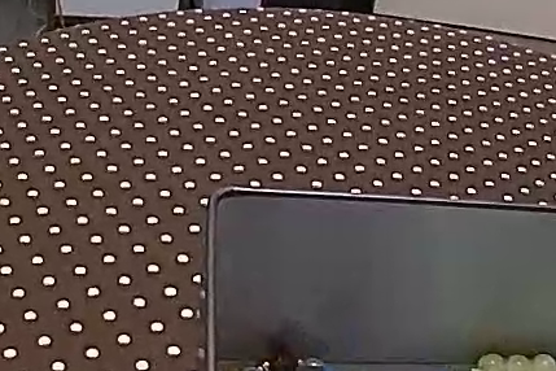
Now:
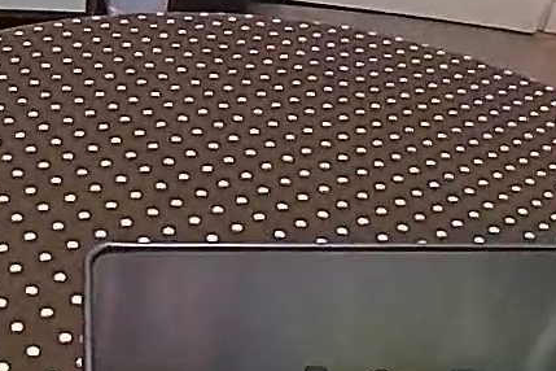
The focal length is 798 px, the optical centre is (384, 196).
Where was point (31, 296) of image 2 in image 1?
[134, 256]
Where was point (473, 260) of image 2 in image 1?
out of view
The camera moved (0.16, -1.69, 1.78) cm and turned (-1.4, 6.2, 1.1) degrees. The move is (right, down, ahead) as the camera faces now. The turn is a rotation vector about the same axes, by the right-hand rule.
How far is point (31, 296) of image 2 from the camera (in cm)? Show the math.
Same point in image 1: (134, 256)
Lens distortion: too large to triangulate
Estimated depth ≈ 24.6 cm
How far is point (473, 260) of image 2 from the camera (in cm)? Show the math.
Same point in image 1: out of view, so can't triangulate
Estimated depth ≈ 21.4 cm
